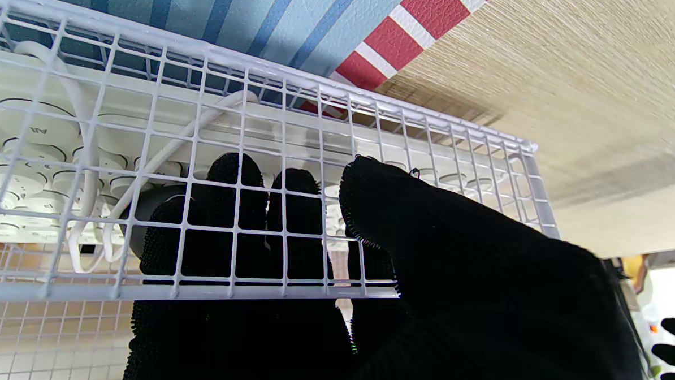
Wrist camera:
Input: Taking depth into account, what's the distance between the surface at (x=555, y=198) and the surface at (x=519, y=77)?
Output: 9.7 in
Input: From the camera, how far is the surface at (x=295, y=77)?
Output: 4.9 in
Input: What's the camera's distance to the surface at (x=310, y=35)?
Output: 4.9 in
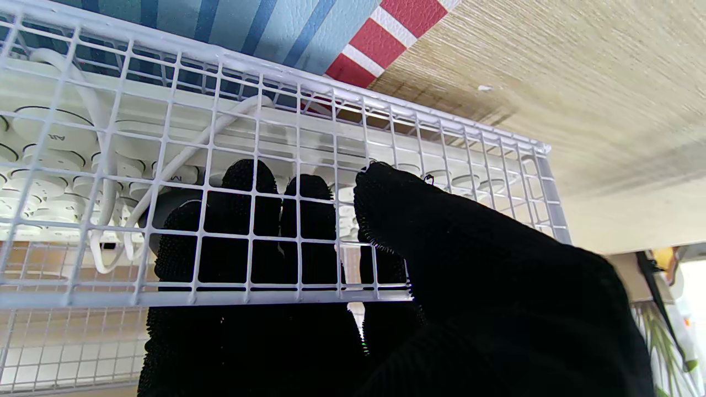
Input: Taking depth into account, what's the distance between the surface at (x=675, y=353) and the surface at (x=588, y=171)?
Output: 31.6 in
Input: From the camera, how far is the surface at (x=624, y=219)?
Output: 17.5 in
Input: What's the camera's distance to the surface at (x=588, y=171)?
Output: 10.5 in
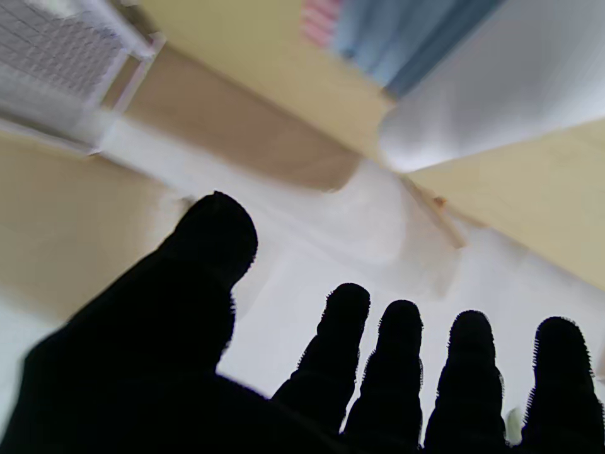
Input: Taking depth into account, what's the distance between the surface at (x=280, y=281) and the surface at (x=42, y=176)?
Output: 12.9 in
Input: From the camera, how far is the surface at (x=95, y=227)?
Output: 18.9 in
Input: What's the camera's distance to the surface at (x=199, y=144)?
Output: 18.8 in
